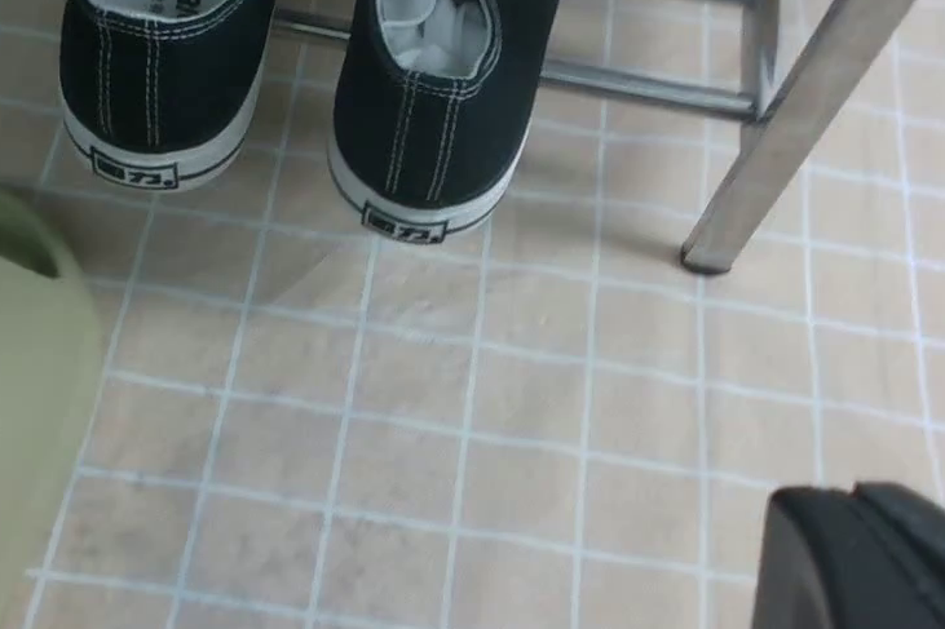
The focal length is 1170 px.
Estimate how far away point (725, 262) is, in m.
0.504
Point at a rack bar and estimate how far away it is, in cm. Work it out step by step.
Position in the image: (793, 136)
Endpoints: (825, 16), (879, 53)
Span in the image = √((879 - 825)² + (53 - 16)²) = 65 px
Physical span ≈ 2.2 cm
Depth = focal length × physical span / span in the image = 1170 × 2.2 / 65 = 39.6 cm
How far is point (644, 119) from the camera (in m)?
0.552
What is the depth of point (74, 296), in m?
0.451
